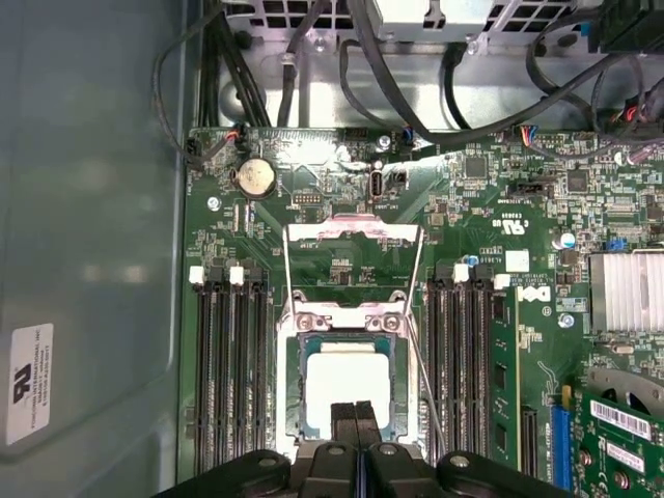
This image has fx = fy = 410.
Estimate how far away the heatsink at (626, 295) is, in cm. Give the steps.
Physical span ≈ 4.2 cm
Edge pixels: (626, 253), (626, 331)
Apparent span = 331 − 253 = 78 px
Distance = focal length × physical span ÷ apparent span = 410 × 4.2 ÷ 78 = 22.1 cm
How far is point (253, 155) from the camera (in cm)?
23.1
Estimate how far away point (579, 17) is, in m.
0.223
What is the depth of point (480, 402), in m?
0.219
